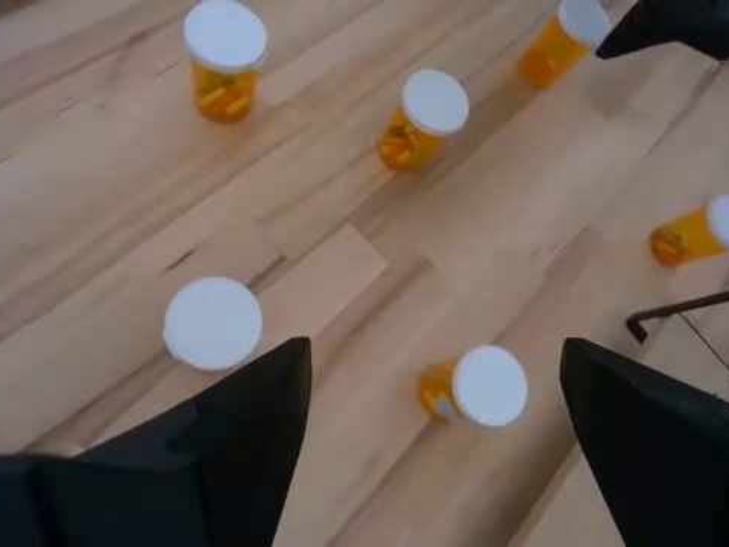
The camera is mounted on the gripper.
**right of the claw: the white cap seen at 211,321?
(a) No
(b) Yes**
(a) No

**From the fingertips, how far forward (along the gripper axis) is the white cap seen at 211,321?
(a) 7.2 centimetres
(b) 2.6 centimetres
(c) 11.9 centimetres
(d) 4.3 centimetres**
(c) 11.9 centimetres

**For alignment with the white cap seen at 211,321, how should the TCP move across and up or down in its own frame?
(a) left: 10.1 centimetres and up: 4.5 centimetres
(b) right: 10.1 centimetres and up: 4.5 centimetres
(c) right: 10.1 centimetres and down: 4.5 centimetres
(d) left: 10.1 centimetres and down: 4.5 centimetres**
(d) left: 10.1 centimetres and down: 4.5 centimetres

